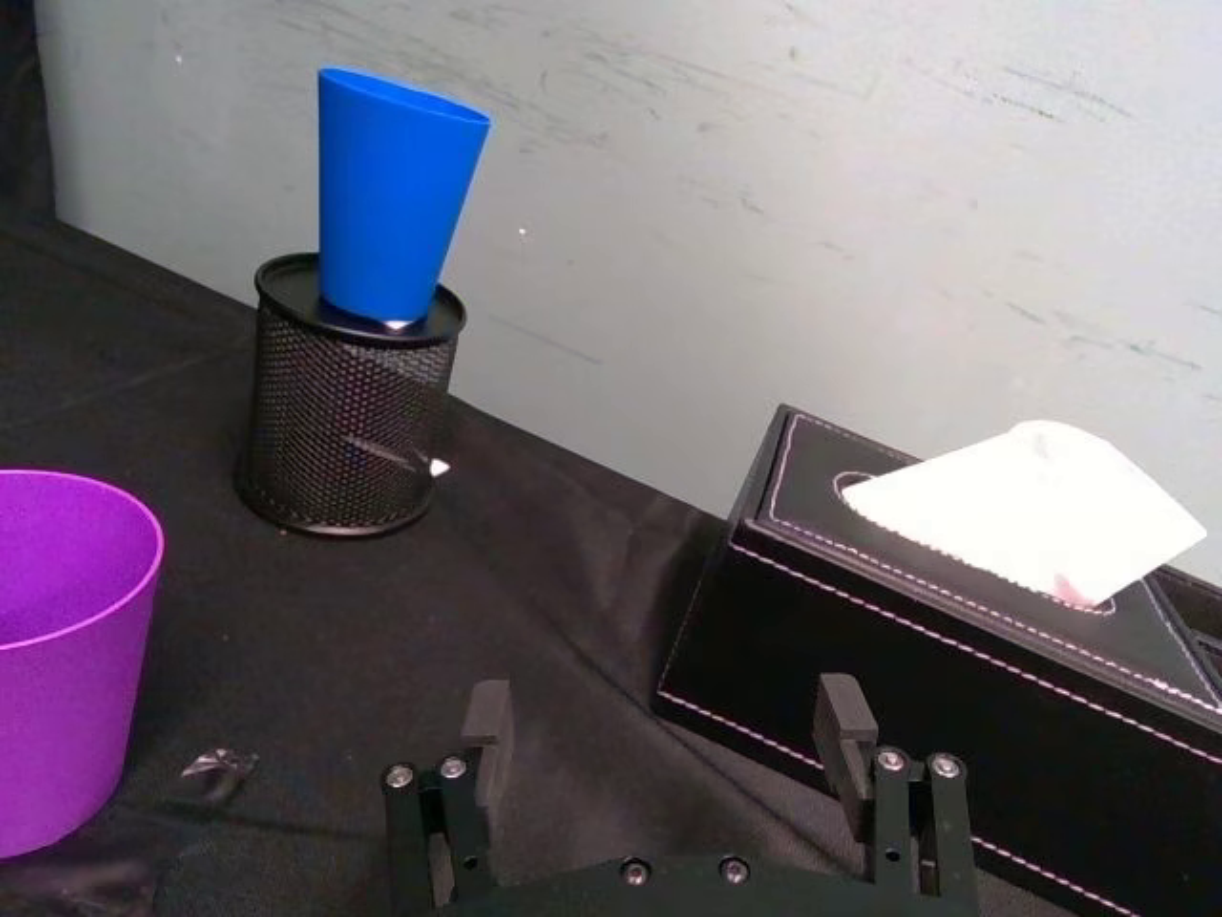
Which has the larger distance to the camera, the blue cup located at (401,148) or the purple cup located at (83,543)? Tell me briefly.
Probably the blue cup.
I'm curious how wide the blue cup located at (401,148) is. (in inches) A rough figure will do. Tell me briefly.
Around 2 inches, I'd say.
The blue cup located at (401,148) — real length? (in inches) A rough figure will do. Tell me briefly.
Estimated 4 inches.
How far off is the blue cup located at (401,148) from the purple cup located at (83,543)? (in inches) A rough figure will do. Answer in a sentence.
I get 6 inches.
